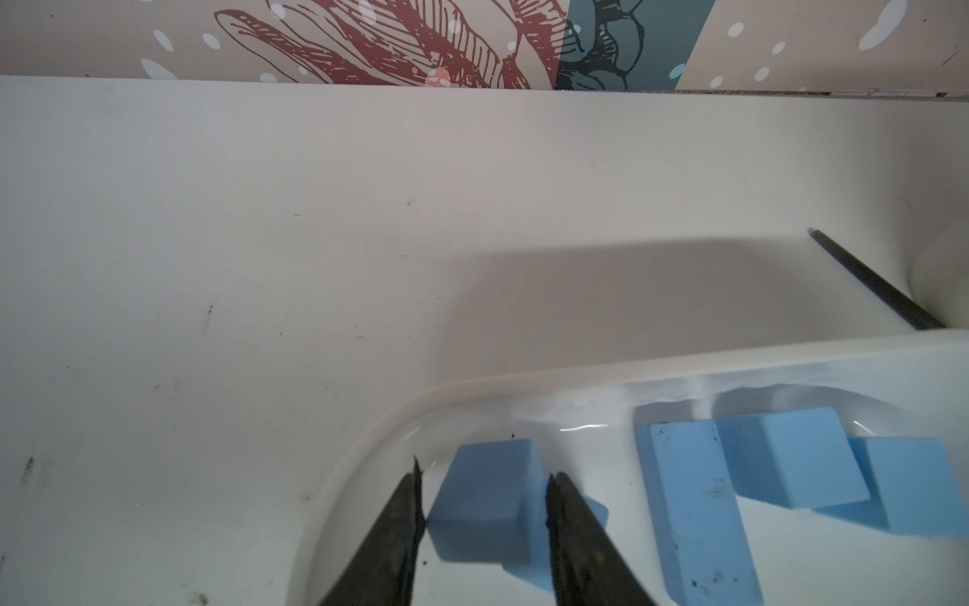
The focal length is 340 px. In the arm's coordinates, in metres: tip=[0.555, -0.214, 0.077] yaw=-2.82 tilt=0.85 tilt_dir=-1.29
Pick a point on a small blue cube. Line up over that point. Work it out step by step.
Small blue cube: at (486, 514)
Going straight down, the gripper lands at: (482, 488)
Offset right in the picture: about 0.000 m
Offset up in the picture: about -0.003 m
Picture right, in the arm's axes = (cos(yaw), sin(yaw)) = (cos(-2.82), sin(-2.82)) = (-0.949, -0.316)
Picture up, in the arm's axes = (-sin(yaw), cos(yaw)) = (0.316, -0.949)
Move = offset right * picture right + offset up * picture up = 0.000 * (-0.949, -0.316) + (-0.003) * (0.316, -0.949) = (-0.001, 0.003) m
Target = tip + move = (0.555, -0.214) + (-0.001, 0.003) = (0.554, -0.211) m
Distance to move = sqrt((-0.001)^2 + 0.003^2) = 0.003 m
Already lined up (within 0.02 m)? 0.003 < 0.02, so yes
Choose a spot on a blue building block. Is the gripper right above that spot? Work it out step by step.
Blue building block: at (792, 465)
Going straight down, the gripper lands at: (482, 488)
Offset right in the picture: about 0.114 m
Offset up in the picture: about 0.003 m
Picture right, in the arm's axes = (cos(yaw), sin(yaw)) = (cos(-2.82), sin(-2.82)) = (-0.949, -0.316)
Picture up, in the arm's axes = (-sin(yaw), cos(yaw)) = (0.316, -0.949)
Move = offset right * picture right + offset up * picture up = 0.114 * (-0.949, -0.316) + 0.003 * (0.316, -0.949) = (-0.107, -0.039) m
Target = tip + move = (0.555, -0.214) + (-0.107, -0.039) = (0.448, -0.253) m
Distance to move = sqrt((-0.107)^2 + (-0.039)^2) = 0.114 m
Lined up (within 0.02 m)? 0.114 >= 0.02, so no
